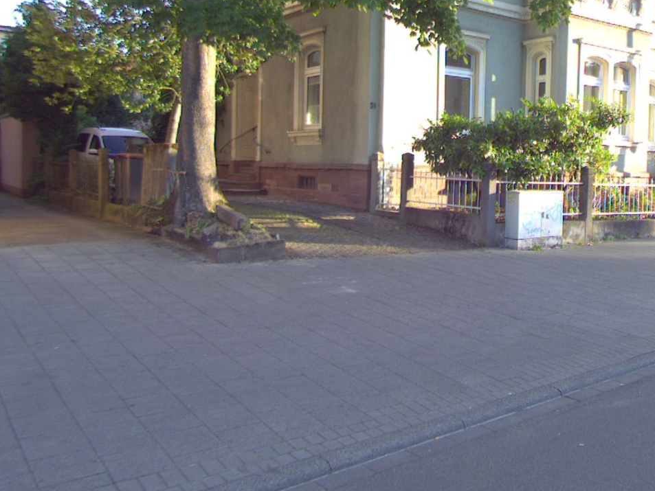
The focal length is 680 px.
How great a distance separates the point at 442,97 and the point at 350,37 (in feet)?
7.99

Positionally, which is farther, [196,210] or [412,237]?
[412,237]

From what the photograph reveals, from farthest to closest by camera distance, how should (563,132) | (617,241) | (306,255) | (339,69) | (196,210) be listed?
(339,69), (617,241), (563,132), (196,210), (306,255)

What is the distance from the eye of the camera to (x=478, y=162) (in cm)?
1122

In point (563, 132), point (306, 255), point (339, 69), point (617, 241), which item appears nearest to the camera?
point (306, 255)

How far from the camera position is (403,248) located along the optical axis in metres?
10.7

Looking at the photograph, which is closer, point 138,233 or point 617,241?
point 138,233

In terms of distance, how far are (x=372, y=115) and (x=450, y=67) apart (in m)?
2.62

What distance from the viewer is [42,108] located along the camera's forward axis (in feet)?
67.8

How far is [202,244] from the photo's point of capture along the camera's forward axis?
31.2ft

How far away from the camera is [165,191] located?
1175cm

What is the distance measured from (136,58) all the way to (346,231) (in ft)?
19.5

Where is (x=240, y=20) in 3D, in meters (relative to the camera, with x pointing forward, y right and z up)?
(8.67, -1.10, 2.75)

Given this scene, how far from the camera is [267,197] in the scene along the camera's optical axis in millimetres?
17081

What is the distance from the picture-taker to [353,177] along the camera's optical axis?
1467cm

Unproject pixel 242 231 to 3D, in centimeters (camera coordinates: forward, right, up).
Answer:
(943, -111, 19)

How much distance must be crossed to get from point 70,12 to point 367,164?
6.08 metres

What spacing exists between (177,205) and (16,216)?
5.87 metres

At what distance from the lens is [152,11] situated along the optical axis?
28.1 ft

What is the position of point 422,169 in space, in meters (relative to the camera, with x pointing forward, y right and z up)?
(14.91, 2.11, 1.60)

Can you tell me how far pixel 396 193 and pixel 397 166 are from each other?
545 millimetres

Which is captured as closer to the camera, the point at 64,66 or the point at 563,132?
the point at 563,132

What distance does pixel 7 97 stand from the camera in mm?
20661
